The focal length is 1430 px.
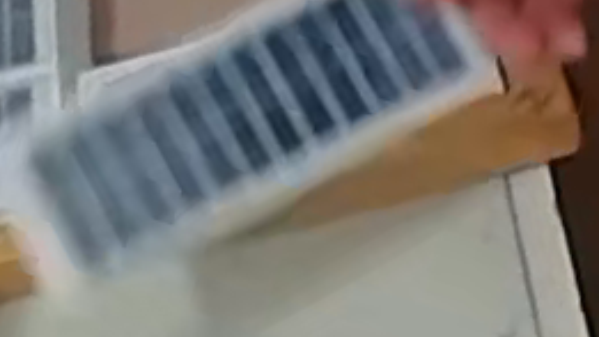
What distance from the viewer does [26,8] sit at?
0.514 metres

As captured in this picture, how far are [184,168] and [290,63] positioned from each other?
0.143 ft

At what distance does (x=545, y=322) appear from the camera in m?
0.459

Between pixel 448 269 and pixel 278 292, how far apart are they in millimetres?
57

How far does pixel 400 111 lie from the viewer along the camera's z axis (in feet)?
1.389

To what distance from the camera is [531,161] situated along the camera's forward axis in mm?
479

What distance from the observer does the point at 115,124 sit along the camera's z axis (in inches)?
16.56

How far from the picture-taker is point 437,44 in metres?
0.428

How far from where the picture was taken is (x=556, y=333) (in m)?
0.456

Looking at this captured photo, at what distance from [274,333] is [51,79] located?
0.119m

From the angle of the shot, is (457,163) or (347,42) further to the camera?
(457,163)

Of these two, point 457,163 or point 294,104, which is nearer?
point 294,104

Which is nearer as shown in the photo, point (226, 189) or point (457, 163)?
point (226, 189)

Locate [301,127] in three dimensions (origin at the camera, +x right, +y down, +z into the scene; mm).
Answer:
(1, -12, 422)

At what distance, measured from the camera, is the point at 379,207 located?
0.485 m

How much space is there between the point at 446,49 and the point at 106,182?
10.7 cm

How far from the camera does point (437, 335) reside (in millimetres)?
462

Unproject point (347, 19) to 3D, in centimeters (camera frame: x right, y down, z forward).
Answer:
(1.4, -4.5, 42.9)

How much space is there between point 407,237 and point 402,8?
8.9cm

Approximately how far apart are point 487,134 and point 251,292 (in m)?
0.094

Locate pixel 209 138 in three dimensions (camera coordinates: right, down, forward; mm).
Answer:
(-26, -9, 421)
